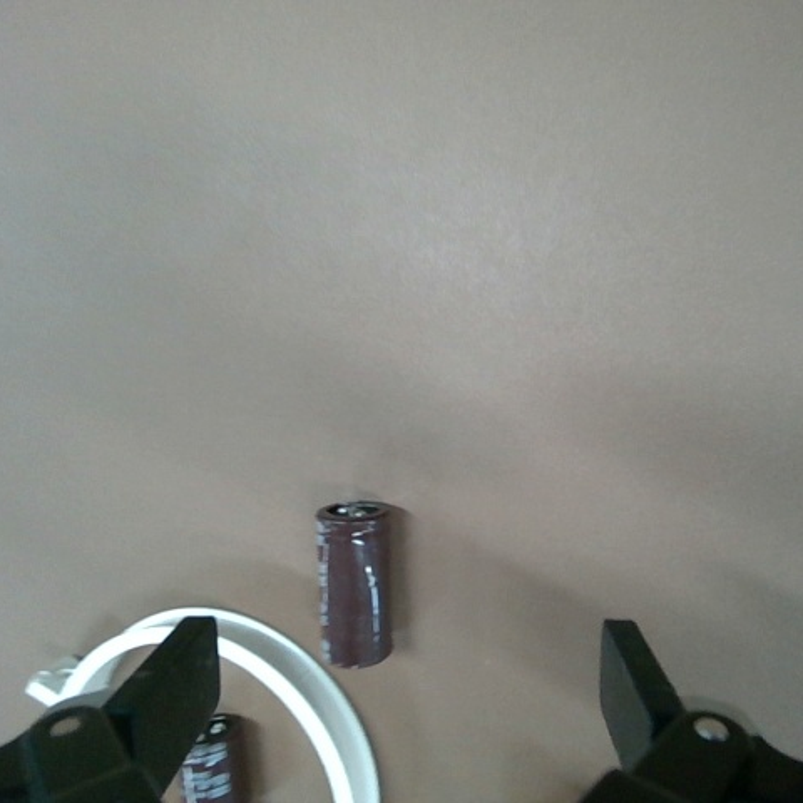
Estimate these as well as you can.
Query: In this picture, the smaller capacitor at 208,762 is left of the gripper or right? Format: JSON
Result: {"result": "left"}
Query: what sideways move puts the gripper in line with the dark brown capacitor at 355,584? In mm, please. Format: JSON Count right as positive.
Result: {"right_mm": -27}
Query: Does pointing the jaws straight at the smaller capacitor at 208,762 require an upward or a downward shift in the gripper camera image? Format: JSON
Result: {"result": "down"}
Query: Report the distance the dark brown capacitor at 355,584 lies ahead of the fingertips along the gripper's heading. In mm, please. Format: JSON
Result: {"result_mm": 90}
